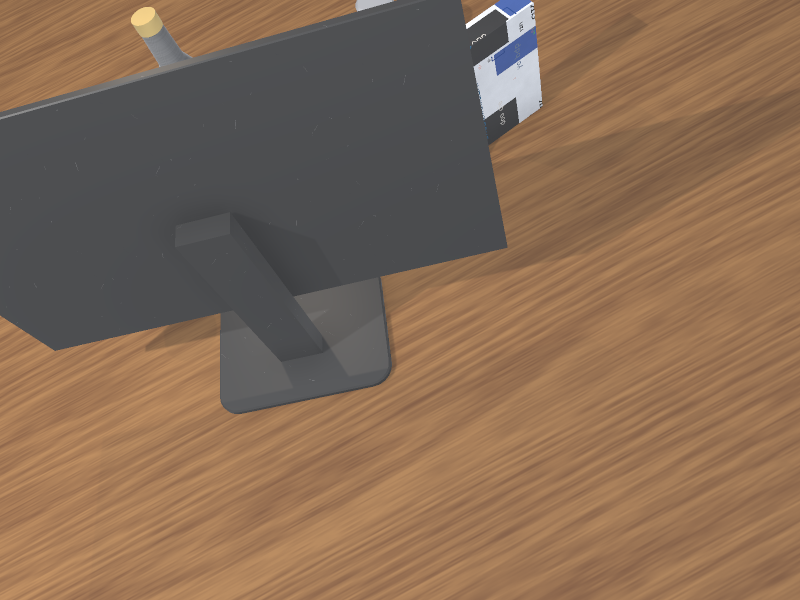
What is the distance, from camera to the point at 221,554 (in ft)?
2.689

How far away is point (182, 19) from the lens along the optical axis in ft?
4.258

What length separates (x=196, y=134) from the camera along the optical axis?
59.4 centimetres

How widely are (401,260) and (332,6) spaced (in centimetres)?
63.2

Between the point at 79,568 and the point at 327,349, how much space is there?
38.3 cm

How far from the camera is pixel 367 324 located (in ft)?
2.970

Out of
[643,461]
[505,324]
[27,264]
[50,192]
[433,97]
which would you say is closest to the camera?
[433,97]

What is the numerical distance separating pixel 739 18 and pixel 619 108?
0.721ft

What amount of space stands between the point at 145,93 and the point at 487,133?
539 mm

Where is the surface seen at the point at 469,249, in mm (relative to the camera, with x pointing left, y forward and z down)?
(-75, 788, -55)

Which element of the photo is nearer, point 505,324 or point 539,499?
point 539,499

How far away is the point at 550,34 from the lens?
3.538ft

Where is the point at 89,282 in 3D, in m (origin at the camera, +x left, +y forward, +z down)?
(0.322, 0.756, -0.018)

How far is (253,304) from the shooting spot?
0.782 m

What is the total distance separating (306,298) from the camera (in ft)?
3.098

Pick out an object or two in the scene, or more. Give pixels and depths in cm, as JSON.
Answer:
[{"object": "box", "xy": [506, 64], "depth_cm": 91.2}]

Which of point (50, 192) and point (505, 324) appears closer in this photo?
point (50, 192)

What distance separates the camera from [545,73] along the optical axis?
1.045m
